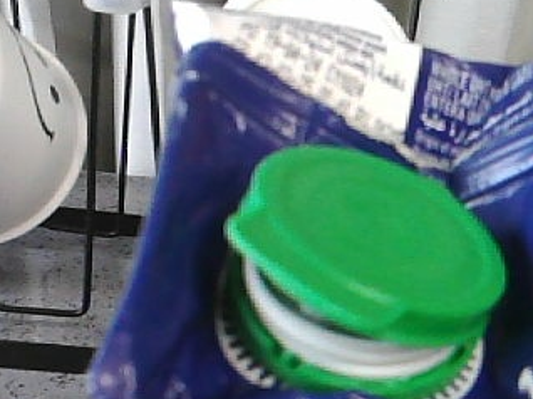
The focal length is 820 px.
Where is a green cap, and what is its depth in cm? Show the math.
Location: (357, 235)
Edges: (250, 188), (495, 304)
Size in pixels = √((495 - 250)² + (304 - 188)²) = 271 px
Physical size ≈ 2.5 cm
Distance = focal length × physical size / size in pixels = 820 × 2.5 / 271 = 7.6 cm
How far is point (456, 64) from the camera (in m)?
0.095
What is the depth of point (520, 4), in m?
0.491
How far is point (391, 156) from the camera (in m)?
0.096
